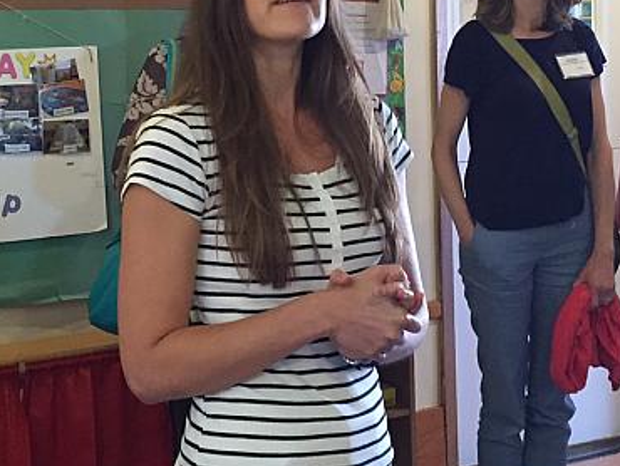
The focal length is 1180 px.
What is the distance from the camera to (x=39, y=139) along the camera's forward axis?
301 centimetres

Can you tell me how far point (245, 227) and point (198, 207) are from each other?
0.19 ft

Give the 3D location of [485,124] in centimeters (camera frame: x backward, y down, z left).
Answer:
(-281, -26, -42)

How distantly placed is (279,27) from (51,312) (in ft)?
6.34

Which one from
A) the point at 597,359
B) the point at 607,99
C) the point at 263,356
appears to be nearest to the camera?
the point at 263,356

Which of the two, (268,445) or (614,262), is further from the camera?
(614,262)

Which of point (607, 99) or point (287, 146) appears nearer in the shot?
point (287, 146)

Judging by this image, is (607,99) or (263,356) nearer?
(263,356)

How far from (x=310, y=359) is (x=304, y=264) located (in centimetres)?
11

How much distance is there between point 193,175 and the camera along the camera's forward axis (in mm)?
1300

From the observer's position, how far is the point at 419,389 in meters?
3.68

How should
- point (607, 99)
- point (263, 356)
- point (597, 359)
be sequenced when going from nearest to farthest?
point (263, 356) < point (597, 359) < point (607, 99)

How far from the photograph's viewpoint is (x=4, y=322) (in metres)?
3.05

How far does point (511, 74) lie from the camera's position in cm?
276

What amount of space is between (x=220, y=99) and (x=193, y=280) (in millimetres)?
208

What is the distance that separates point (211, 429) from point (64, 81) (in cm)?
186

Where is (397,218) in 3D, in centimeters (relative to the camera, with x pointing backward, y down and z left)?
(-146, -2, -11)

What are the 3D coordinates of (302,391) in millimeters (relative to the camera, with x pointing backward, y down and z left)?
(-1348, 175, 9)

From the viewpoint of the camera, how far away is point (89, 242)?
3.11 meters

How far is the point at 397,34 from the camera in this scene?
341 cm

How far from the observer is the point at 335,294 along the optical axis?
4.20 ft

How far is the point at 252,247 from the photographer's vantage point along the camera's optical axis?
131cm

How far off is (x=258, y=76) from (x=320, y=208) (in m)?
0.18
